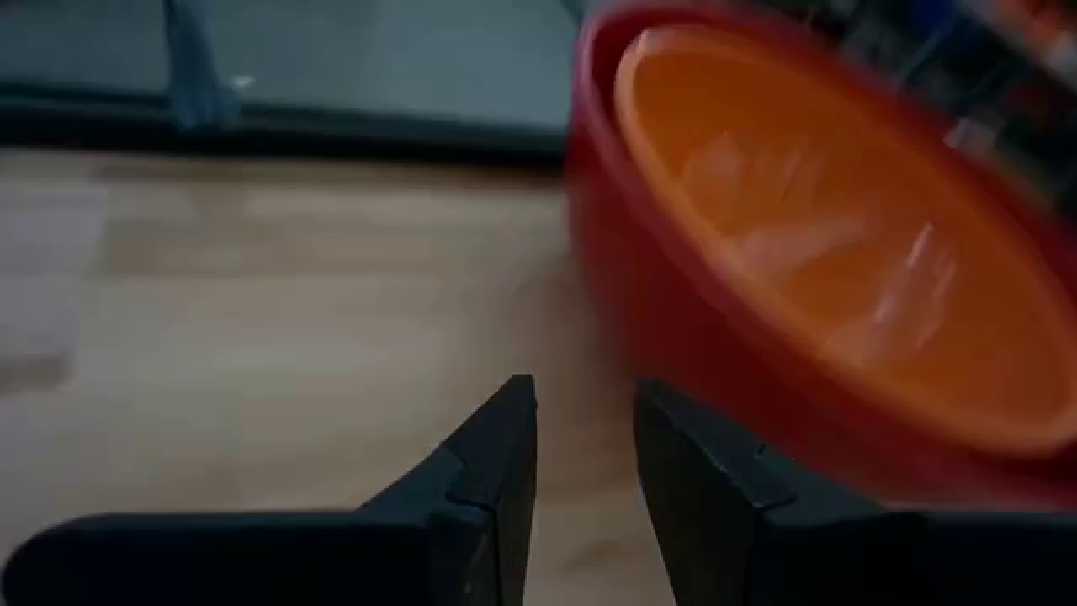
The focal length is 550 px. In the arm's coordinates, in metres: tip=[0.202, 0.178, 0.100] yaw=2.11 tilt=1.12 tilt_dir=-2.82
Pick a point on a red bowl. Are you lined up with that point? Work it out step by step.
Red bowl: pixel (673, 339)
Going straight down, the gripper lands at: (447, 559)
Gap right in the picture ≈ 0.051 m
Gap up in the picture ≈ 0.056 m
Picture right, in the arm's axes = (cos(yaw), sin(yaw)) = (cos(2.11), sin(2.11)) = (-0.513, 0.858)
Picture up, in the arm's axes = (-sin(yaw), cos(yaw)) = (-0.858, -0.513)
Move = gap right × picture right + gap up × picture up = 0.051 × (-0.513, 0.858) + 0.056 × (-0.858, -0.513) = (-0.074, 0.015) m
Target = tip + move = (0.202, 0.178) + (-0.074, 0.015) = (0.128, 0.193) m
Distance to move = √((-0.074)² + 0.015²) = 0.076 m
Lined up (within 0.02 m)? 0.076 ≥ 0.02, so no
